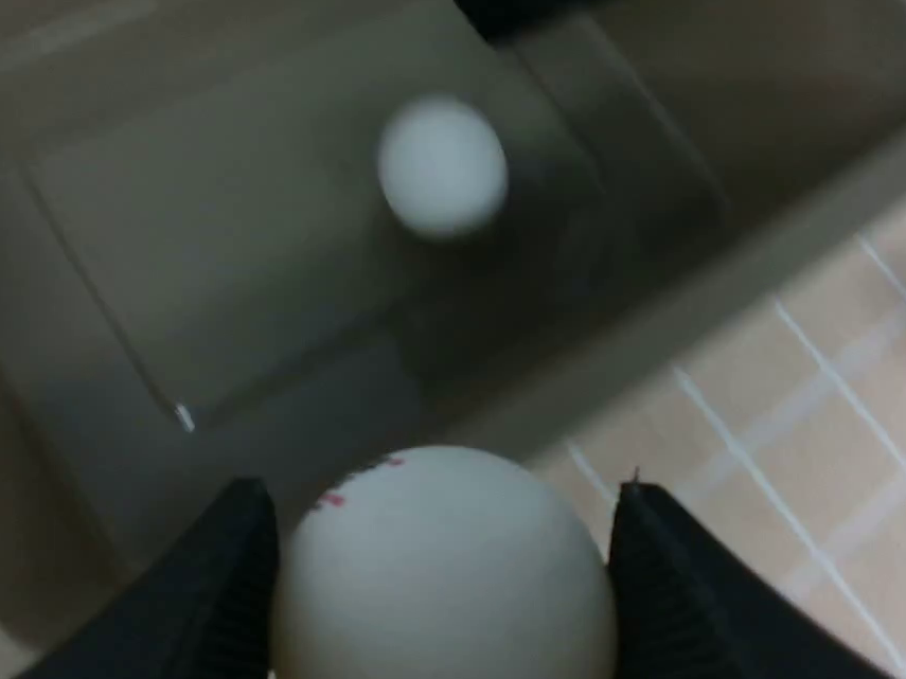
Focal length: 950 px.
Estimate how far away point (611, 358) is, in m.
0.219
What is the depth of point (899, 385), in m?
0.342
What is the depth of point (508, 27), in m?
0.234
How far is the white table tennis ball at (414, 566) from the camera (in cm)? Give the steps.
True span ≈ 3.6 cm
Edge pixels: (281, 566), (603, 566)
Span in the image = 603 − 281 = 322 px
Depth = focal length × true span ÷ span in the image = 950 × 3.6 ÷ 322 = 10.6 cm
